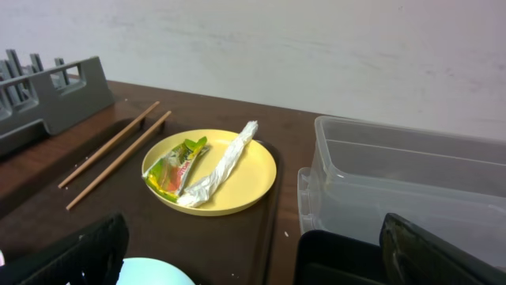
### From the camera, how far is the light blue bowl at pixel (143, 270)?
19.4 cm

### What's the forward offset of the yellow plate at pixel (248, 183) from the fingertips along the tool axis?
23.1 cm

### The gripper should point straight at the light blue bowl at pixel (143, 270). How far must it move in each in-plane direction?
8.2 cm left, 9.9 cm down

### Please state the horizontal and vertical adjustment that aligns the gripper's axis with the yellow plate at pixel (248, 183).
0.4 cm left, 13.1 cm down

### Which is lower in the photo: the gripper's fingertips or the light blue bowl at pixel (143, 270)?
the light blue bowl at pixel (143, 270)

